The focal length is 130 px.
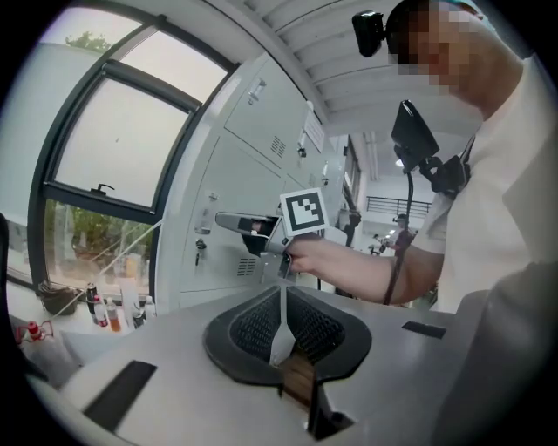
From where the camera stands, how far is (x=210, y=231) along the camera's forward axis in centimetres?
32.3

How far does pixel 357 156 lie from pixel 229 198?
5.941 metres

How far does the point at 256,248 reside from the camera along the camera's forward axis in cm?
26.4

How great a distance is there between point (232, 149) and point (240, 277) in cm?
40.1

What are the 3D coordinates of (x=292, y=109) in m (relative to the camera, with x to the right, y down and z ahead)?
(0.046, -0.509, 0.479)

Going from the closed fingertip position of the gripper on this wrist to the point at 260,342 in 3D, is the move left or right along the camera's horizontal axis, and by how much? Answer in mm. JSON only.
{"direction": "left", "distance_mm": 23}

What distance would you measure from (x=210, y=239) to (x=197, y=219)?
64 mm

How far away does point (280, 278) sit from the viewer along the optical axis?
0.716 ft

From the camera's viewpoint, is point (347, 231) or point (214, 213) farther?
point (347, 231)

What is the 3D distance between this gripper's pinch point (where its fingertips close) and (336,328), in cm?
5.7

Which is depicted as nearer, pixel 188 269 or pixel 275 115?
pixel 188 269

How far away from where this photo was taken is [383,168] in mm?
4807

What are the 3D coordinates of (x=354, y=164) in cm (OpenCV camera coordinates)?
(294.5, -242.2, 473.7)

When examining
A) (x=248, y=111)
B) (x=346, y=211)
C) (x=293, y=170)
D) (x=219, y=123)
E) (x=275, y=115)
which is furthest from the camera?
(x=346, y=211)

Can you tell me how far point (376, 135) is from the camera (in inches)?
139.26

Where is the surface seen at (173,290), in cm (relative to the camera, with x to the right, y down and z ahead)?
(-27.3, 17.0, 25.7)

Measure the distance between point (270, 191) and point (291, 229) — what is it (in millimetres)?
308

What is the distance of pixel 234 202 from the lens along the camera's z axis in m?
0.367

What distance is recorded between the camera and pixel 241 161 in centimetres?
36.0

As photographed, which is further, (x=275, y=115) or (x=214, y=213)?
(x=275, y=115)

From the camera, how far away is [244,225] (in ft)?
0.707

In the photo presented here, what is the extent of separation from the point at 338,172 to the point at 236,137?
2.989ft

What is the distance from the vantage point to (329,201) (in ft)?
2.952

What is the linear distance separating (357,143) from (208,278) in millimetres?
5547

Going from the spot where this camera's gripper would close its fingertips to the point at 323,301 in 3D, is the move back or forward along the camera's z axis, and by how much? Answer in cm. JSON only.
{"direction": "back", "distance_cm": 3.1}

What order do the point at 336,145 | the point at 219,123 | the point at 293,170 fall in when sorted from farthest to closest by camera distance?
the point at 336,145 → the point at 293,170 → the point at 219,123

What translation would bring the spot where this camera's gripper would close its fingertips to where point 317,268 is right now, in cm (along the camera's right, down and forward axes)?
(5.2, 2.3, 10.3)
